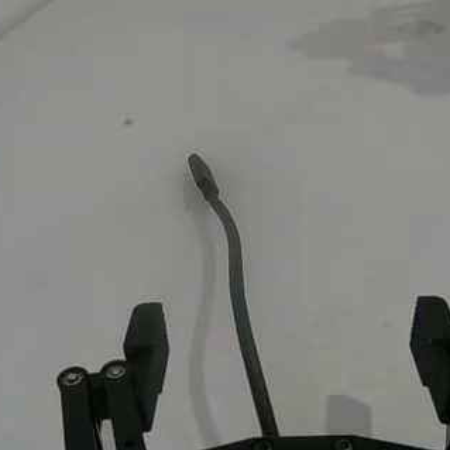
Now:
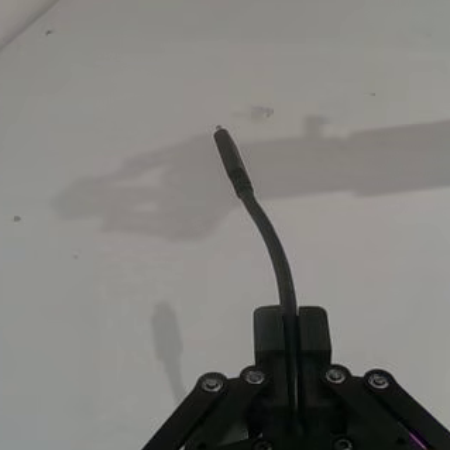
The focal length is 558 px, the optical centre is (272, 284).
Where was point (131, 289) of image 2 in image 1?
[254, 215]
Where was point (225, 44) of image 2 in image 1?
out of view
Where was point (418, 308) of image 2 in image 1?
out of view
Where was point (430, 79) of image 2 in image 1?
out of view
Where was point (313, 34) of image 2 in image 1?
out of view
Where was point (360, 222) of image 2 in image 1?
out of view
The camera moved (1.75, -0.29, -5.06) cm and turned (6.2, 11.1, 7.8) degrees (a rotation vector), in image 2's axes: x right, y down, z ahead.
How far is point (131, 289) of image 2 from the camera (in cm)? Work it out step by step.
In image 1: (254, 215)
Lens distortion: small
With the camera's turn undone = (254, 215) rotated by (-6.2, -11.1, -7.8) degrees = (139, 285)
Shift in x = 139 - 131 = 8 px, too small to triangulate
Depth ≈ 35.1 cm
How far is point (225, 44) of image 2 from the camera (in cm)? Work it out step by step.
In image 1: out of view, so can't triangulate
Depth ≈ 52.9 cm
